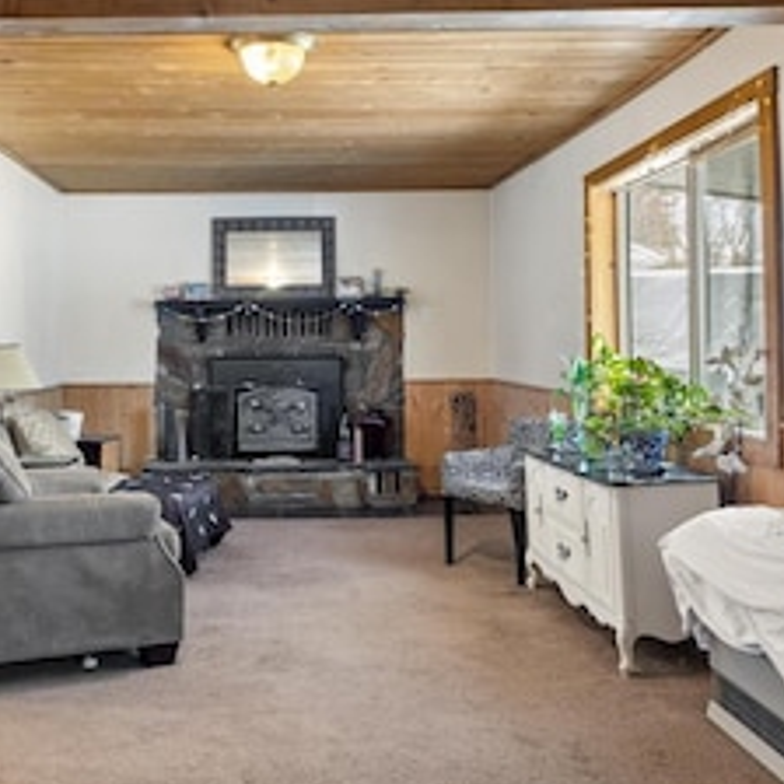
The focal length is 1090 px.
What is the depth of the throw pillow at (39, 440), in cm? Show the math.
Opposite edges: (11, 436), (76, 436)
Actual size: about 34.3 cm
Size in the image = 76 - 11 = 65 px
Distance = focal length * actual size / size in the image = 1090 * 34.3 / 65 = 575.2 cm
